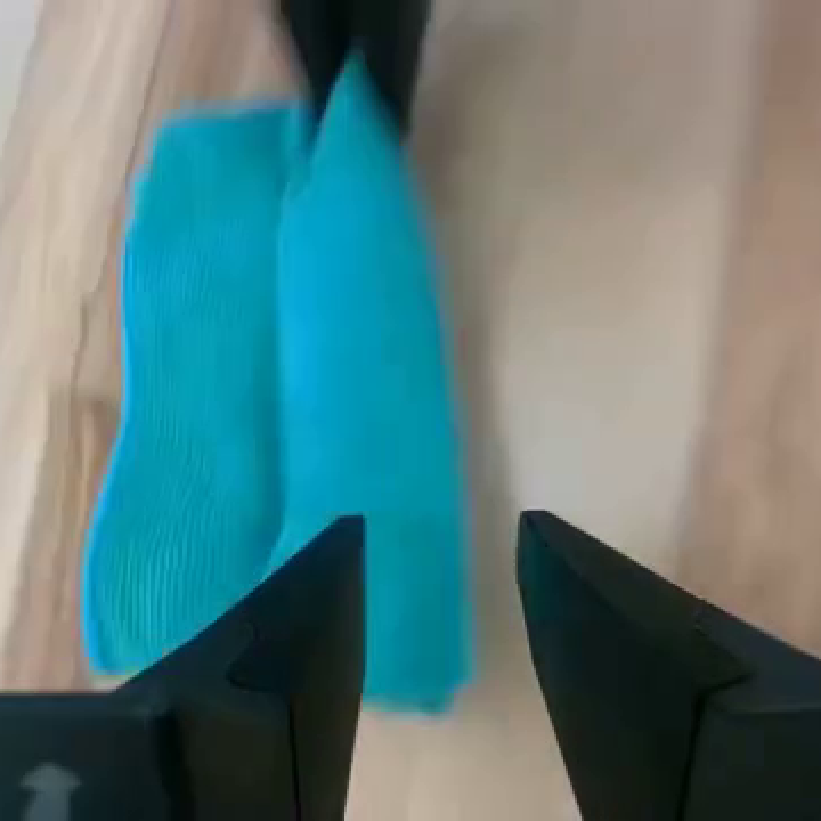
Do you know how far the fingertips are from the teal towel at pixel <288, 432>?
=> 4.7 centimeters.
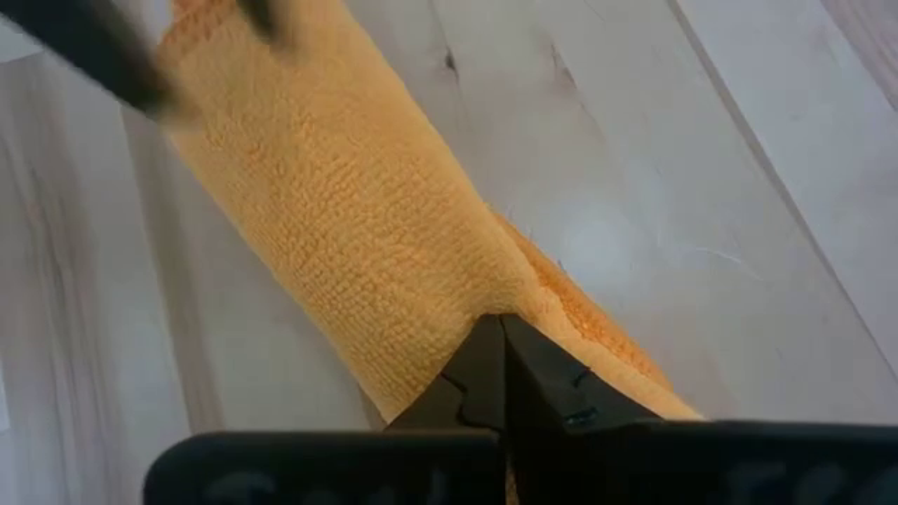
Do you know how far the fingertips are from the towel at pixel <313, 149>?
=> 6.0 centimeters.
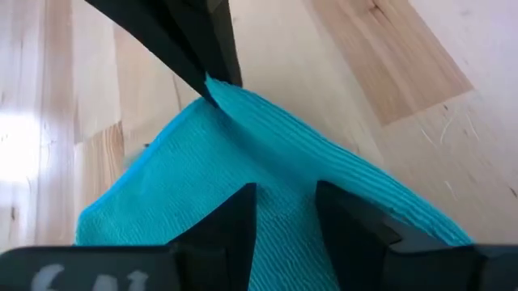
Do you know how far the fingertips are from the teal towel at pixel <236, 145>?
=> 3.3 centimeters.
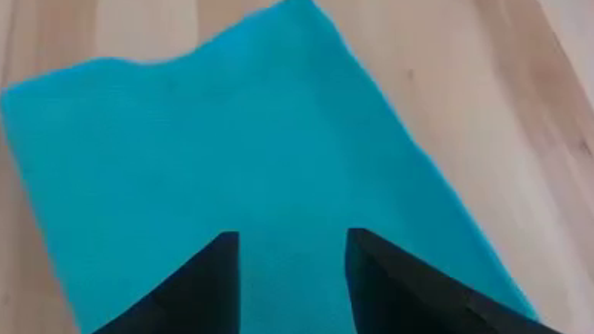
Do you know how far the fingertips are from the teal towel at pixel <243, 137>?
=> 9.0 centimeters.
